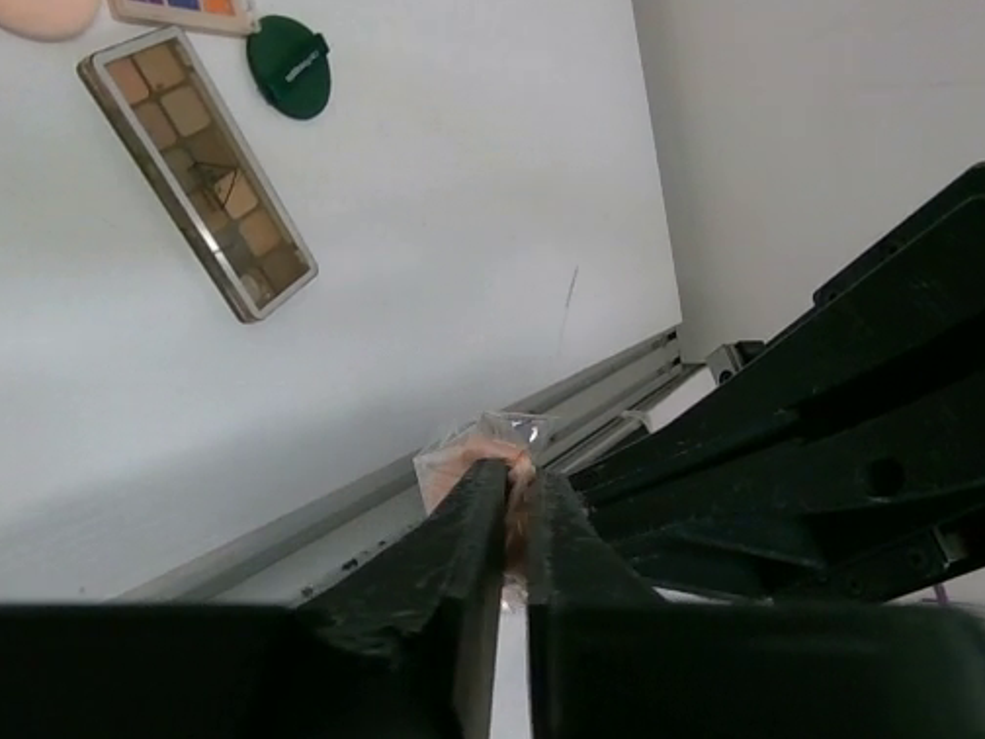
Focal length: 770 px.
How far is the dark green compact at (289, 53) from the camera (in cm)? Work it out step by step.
Actual size ≈ 5.1 cm
Endpoints: (289, 18), (289, 116)
Size in pixels = 116 − 18 = 98 px
Distance = focal length × actual size ÷ size in pixels = 770 × 5.1 ÷ 98 = 40.1 cm
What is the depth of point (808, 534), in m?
0.183
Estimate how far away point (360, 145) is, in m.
0.447
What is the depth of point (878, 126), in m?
0.742
